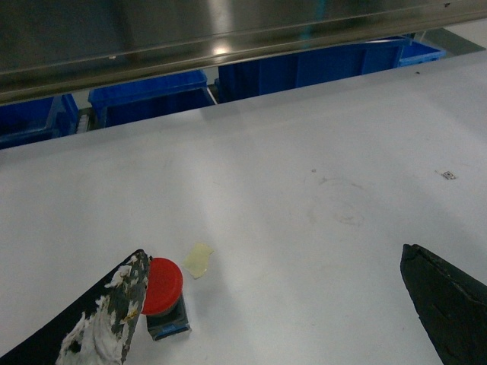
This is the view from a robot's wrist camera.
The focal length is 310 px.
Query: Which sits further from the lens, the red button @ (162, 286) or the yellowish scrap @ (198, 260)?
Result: I think the yellowish scrap.
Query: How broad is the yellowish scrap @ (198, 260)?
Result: 3 centimetres
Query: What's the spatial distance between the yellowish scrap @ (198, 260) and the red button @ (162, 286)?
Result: I'd say 9 centimetres.
